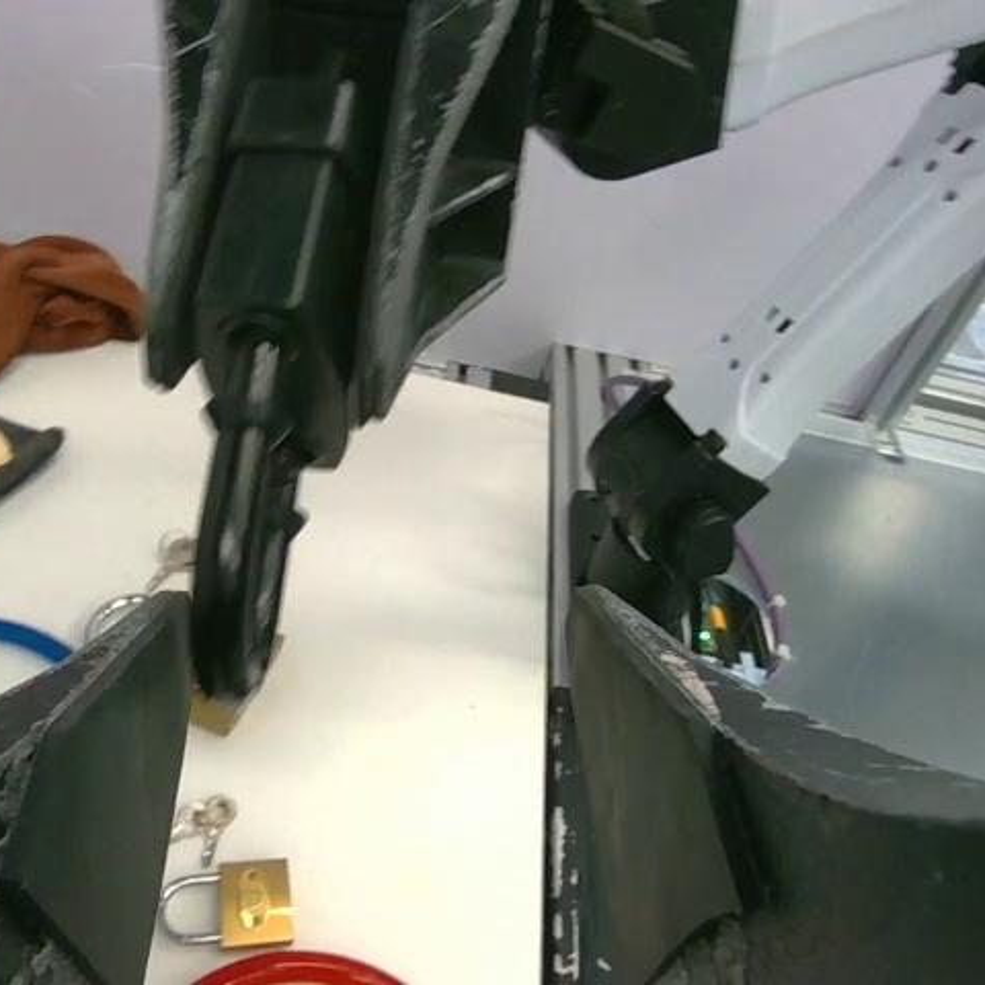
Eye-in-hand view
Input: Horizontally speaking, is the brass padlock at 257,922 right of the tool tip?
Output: No.
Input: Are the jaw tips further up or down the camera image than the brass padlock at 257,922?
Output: Up.
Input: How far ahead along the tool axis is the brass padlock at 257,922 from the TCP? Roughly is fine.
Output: 2 cm.
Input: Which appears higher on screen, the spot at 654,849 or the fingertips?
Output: The fingertips.
